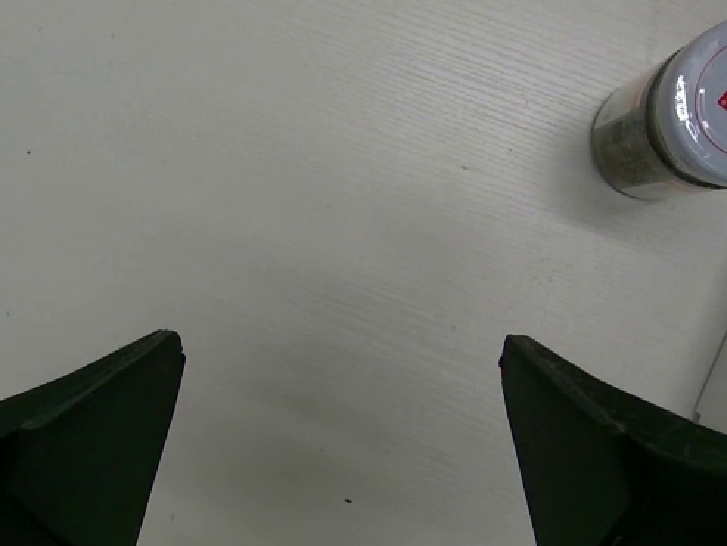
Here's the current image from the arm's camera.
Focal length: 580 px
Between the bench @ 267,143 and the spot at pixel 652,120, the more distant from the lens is the bench @ 267,143.
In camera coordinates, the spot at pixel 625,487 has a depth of 7.9 centimeters.
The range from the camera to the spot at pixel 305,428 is 32.8 centimeters.
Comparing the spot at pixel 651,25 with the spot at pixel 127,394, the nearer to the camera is the spot at pixel 127,394.
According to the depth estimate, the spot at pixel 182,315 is 32.9 centimeters from the camera.
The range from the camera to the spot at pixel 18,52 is 32.8 centimeters.
